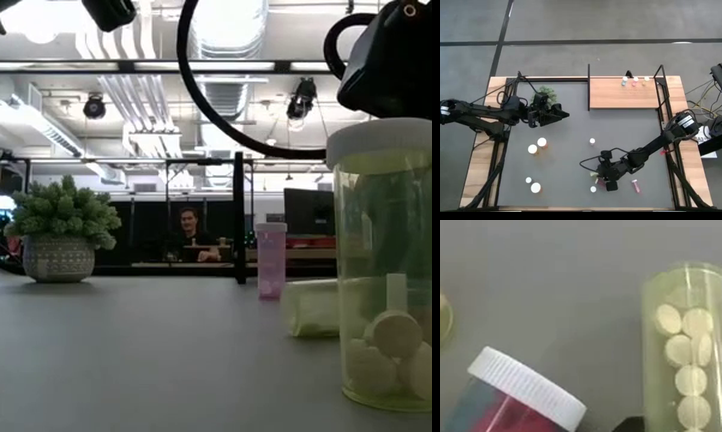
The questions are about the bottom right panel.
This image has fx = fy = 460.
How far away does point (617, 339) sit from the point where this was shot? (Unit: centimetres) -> 11.9 cm
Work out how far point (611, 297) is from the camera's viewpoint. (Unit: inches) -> 4.9 in
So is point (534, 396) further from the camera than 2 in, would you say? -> yep
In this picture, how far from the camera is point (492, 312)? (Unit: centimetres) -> 13.0 cm
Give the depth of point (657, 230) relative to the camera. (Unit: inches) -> 5.2 in
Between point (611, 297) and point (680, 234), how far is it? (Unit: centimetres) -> 2.8 cm
